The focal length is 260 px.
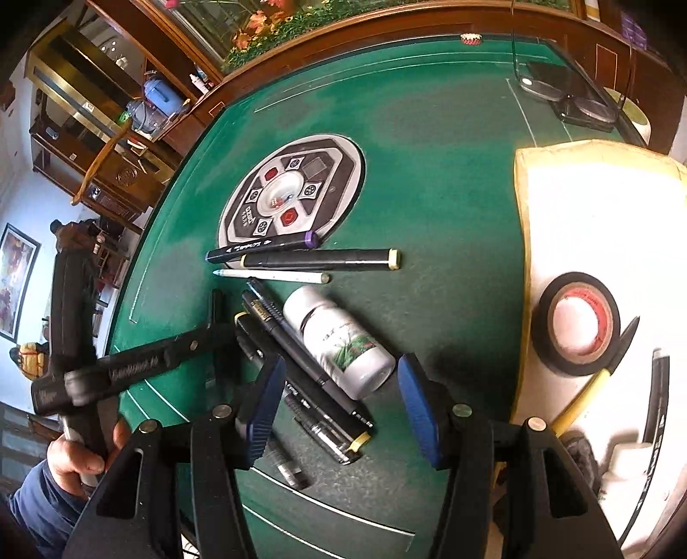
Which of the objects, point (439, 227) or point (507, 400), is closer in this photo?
point (507, 400)

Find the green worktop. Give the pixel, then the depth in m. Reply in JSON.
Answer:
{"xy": [429, 194], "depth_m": 0.195}

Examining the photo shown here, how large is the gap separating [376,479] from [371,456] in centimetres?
1.7

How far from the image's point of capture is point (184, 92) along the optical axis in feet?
3.464

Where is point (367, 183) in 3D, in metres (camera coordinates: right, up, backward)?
(0.023, 0.097, -0.227)

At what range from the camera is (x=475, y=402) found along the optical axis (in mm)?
132

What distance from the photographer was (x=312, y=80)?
39.1 centimetres

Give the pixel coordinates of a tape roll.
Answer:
(577, 322)

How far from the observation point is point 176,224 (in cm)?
38.3

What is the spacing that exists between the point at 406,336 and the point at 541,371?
0.091m

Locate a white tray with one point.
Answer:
[601, 207]

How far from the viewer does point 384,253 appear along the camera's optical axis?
178 mm

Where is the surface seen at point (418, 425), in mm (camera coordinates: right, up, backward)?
(27, -49, -83)

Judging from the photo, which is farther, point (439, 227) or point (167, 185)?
point (167, 185)

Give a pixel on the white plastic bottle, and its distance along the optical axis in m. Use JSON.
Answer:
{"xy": [339, 342], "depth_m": 0.154}

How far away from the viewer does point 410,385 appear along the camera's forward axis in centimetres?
9.9

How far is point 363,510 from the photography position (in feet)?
0.425

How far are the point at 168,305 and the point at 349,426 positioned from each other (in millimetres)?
292

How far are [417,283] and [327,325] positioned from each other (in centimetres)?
6.7

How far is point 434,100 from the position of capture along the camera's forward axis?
237 mm

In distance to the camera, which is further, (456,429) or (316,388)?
(316,388)
